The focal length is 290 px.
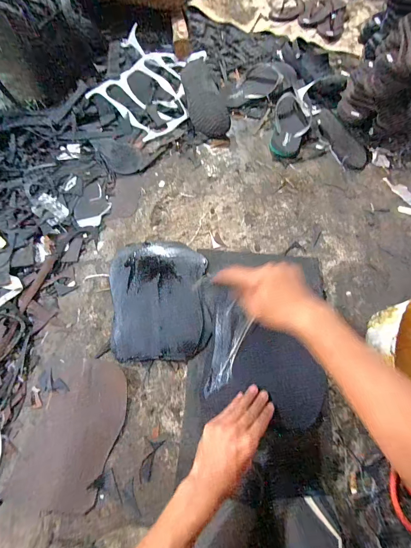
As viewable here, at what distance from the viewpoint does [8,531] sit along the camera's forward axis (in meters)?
0.48

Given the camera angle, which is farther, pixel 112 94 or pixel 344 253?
pixel 112 94

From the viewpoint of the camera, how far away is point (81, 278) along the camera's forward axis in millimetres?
685

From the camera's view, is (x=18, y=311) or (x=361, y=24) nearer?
(x=18, y=311)

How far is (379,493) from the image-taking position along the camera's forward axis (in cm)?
52.1

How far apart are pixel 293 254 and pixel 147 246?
1.180 ft

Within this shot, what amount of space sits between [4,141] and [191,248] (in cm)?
57.9

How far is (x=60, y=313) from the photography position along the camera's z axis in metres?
0.66

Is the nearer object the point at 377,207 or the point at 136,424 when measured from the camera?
the point at 136,424

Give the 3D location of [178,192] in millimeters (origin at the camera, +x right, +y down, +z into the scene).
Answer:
(-72, -218, 773)

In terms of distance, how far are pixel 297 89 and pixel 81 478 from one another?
1.12 m

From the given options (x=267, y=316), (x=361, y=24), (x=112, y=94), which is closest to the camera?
(x=267, y=316)

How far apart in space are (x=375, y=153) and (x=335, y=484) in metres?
0.85

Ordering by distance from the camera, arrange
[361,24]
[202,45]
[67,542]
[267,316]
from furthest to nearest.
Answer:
[361,24]
[202,45]
[67,542]
[267,316]

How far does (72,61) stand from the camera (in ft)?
2.72

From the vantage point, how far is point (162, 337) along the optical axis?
2.014 ft

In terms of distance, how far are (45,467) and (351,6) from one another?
1753 millimetres

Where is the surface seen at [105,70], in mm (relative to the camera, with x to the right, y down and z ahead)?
(-304, -615, 872)

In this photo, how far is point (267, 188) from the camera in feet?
2.58

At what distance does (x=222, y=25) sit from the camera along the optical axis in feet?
3.40

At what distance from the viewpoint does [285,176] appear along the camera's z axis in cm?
80.7

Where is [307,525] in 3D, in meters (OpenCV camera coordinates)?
(0.162, 0.401, 0.458)

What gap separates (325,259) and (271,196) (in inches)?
8.70
